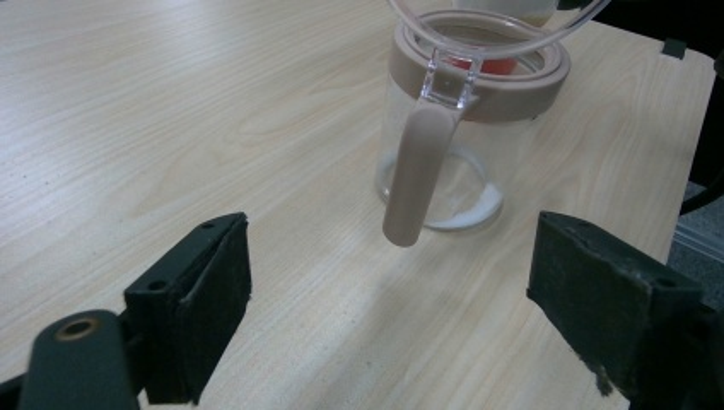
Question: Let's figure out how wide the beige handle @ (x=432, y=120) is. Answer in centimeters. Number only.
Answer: 1.7

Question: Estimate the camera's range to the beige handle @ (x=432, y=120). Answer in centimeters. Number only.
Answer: 13.3

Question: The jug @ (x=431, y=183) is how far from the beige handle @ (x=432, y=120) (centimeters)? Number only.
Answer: 2.5

